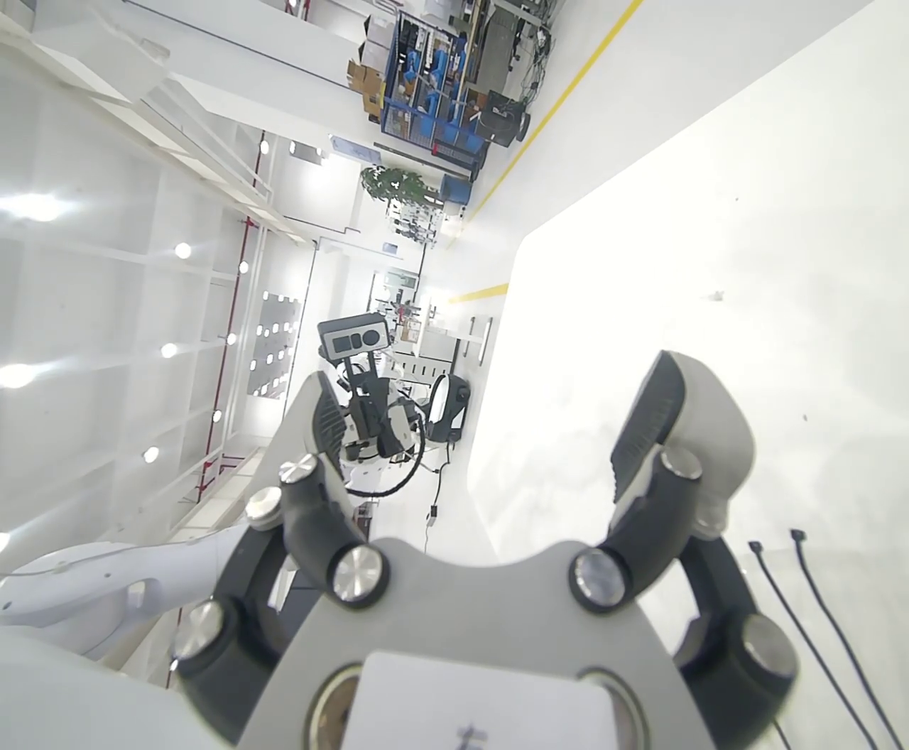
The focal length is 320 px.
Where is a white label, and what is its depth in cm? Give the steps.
Location: (412, 702)
Endpoints: (354, 700), (611, 700)
Span in the image = 611 - 354 = 257 px
True span ~ 3.6 cm
Depth = focal length * true span / span in the image = 320 * 3.6 / 257 = 4.5 cm
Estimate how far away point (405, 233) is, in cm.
623.8
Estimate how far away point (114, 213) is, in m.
3.920
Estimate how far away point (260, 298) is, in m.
6.264
